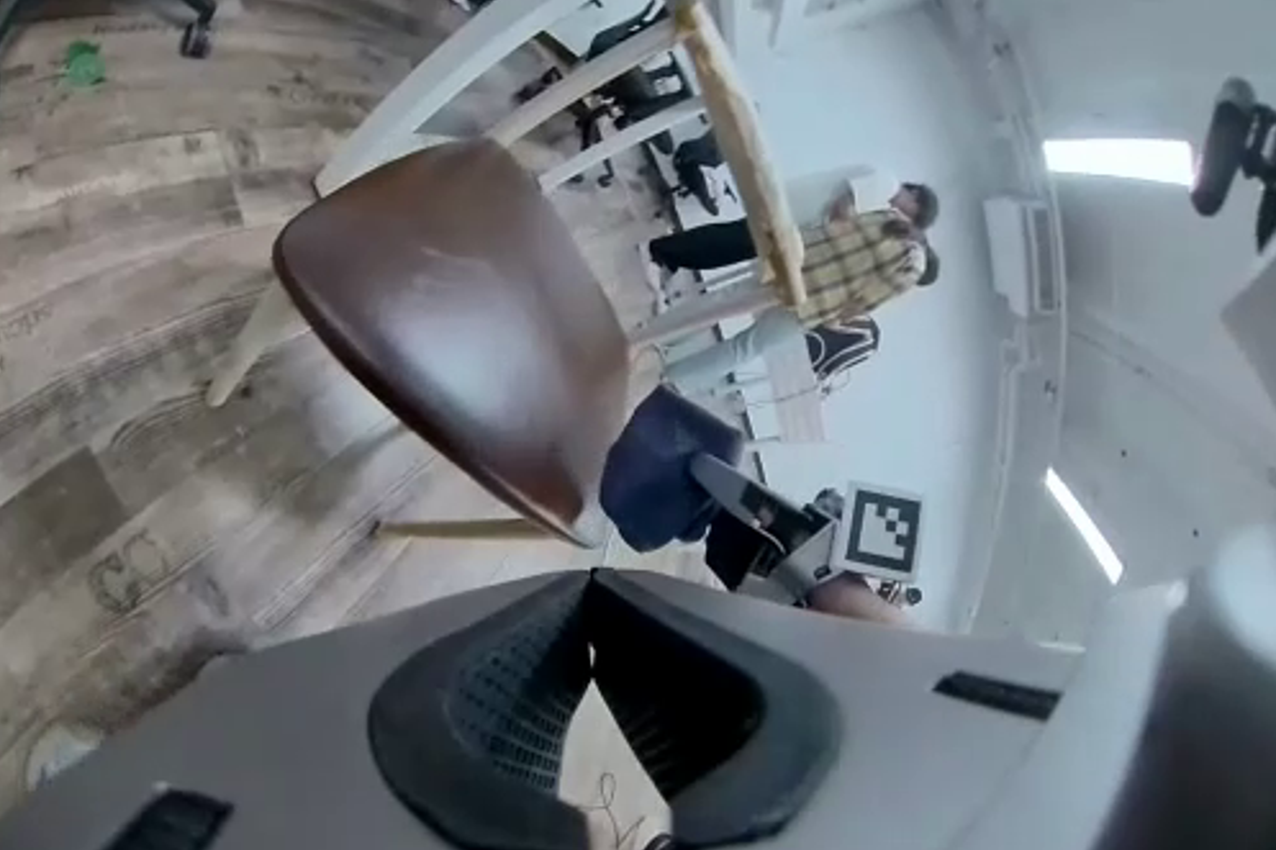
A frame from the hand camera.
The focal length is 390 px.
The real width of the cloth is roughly 11.3 cm.
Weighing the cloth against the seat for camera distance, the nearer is the seat.
